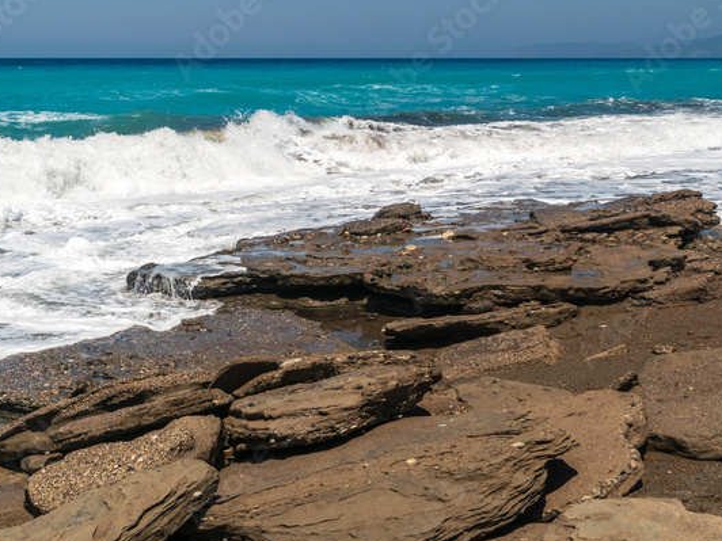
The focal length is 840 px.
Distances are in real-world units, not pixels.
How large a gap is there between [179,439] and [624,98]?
39.7 meters

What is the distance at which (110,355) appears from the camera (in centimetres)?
662

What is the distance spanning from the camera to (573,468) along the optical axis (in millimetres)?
4022

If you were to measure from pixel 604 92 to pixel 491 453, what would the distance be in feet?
148

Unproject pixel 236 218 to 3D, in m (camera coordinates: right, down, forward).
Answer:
(-1.94, -0.80, 13.09)

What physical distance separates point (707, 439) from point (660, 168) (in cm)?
1567

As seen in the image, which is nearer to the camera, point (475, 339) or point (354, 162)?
point (475, 339)

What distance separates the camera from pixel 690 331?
21.7 ft

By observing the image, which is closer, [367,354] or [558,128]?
[367,354]

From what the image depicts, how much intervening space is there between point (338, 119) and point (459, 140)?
3888mm

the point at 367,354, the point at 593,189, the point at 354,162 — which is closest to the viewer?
the point at 367,354

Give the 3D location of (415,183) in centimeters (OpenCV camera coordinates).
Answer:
(110, -174, 1699)

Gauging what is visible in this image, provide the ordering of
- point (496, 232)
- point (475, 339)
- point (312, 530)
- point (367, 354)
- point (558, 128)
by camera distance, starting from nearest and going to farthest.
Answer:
point (312, 530) < point (367, 354) < point (475, 339) < point (496, 232) < point (558, 128)

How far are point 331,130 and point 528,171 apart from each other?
7.75m

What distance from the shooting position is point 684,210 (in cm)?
1110

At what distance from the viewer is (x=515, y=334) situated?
6539 millimetres

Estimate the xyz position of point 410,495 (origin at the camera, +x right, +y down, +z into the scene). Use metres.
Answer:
(0.20, 0.92, 3.44)

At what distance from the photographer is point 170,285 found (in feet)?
28.1

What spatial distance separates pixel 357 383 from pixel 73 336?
12.8ft

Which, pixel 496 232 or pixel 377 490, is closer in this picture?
pixel 377 490

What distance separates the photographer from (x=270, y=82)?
5085 centimetres

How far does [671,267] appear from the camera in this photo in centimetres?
829

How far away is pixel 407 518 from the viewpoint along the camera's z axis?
333 centimetres
